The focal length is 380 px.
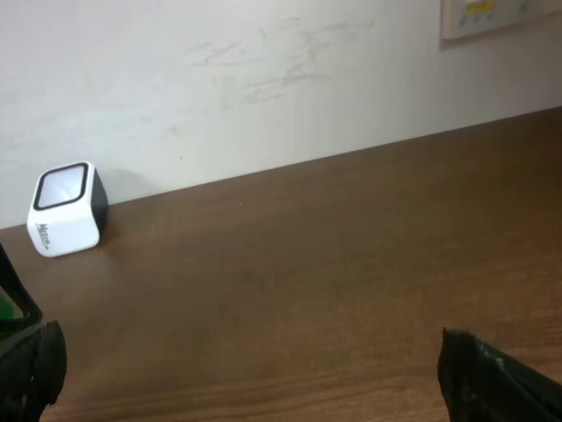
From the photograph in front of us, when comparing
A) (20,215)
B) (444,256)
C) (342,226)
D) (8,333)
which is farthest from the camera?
(20,215)

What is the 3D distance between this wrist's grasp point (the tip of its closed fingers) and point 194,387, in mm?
228

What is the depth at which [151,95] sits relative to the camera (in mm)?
555

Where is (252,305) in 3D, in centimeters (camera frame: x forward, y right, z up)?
(36.0, -2.8, -8.9)

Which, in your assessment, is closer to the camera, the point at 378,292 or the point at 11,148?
the point at 378,292

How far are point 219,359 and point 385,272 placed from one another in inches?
6.88

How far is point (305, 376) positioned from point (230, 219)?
267 mm

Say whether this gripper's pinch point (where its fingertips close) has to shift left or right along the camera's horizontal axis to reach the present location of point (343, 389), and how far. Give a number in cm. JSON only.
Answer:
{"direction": "right", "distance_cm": 5.3}

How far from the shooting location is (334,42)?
1.848 ft

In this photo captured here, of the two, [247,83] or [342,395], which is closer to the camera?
[342,395]

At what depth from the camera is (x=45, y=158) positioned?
1.876 ft

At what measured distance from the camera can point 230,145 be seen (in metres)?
0.611

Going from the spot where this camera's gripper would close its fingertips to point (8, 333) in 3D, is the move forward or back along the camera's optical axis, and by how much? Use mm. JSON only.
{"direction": "forward", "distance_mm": 157}

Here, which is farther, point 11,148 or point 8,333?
point 11,148

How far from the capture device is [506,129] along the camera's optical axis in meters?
0.620

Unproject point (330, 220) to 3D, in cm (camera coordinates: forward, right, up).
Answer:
(46.9, 5.9, -1.2)

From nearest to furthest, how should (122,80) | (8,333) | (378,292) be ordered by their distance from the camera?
(8,333) → (378,292) → (122,80)

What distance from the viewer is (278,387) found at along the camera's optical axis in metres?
0.281

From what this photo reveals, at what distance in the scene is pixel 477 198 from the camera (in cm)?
46.3

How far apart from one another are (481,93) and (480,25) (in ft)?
0.340

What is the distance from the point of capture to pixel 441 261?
0.375m

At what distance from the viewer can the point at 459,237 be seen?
404 millimetres

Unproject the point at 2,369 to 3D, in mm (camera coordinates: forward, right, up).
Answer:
(70, -55, -32)

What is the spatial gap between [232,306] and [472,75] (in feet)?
1.718

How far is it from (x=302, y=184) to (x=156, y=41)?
11.56 inches

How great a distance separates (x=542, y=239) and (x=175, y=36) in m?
0.502

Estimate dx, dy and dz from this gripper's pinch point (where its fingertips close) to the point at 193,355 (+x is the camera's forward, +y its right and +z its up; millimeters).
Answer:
(222, -64, -88)
